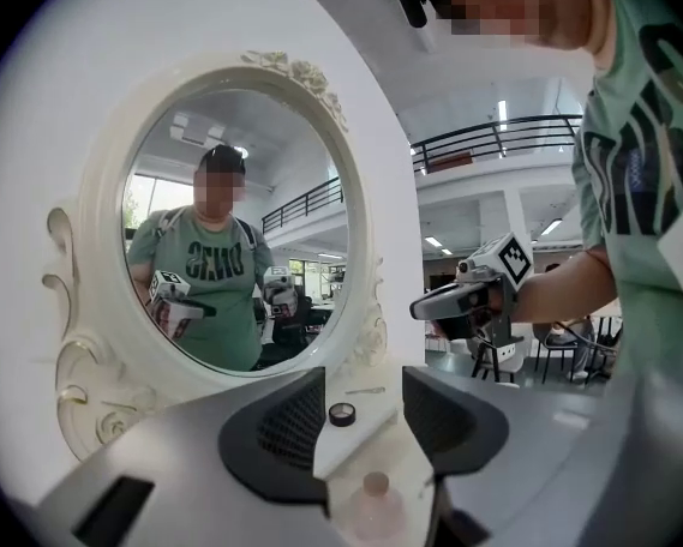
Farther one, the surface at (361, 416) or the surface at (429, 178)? The surface at (429, 178)
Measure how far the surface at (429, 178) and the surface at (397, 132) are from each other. 209.3 cm
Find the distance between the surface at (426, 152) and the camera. 268.8 cm
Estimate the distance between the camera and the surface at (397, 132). 86.3 cm
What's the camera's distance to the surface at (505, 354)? 100.6 cm
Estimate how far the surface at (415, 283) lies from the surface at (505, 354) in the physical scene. 108.1 cm
